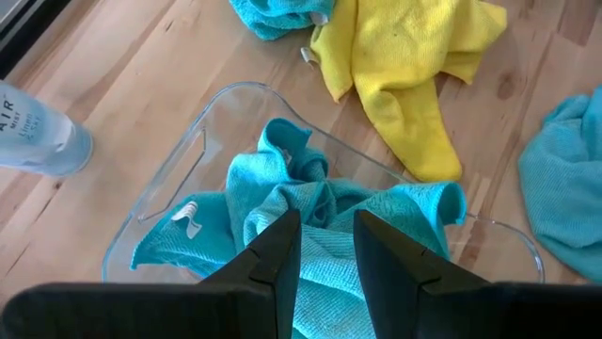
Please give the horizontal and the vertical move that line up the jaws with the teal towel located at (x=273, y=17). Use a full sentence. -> Lining up the fingers on the teal towel located at (x=273, y=17) means moving them 4.0 cm left and 9.6 cm up.
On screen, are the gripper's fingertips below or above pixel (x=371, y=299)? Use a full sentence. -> The gripper's fingertips appear above pixel (x=371, y=299) in the photo.
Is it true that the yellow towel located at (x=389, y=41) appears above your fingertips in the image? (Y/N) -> Y.
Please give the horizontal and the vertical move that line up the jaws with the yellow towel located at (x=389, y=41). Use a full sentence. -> Lining up the fingers on the yellow towel located at (x=389, y=41) means moving them 7.9 cm right and 7.5 cm up.
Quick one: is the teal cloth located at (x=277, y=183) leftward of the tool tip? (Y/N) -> Y
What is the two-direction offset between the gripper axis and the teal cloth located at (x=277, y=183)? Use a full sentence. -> The sideways and vertical offset from the gripper's axis to the teal cloth located at (x=277, y=183) is 3.1 cm left and 3.2 cm down.
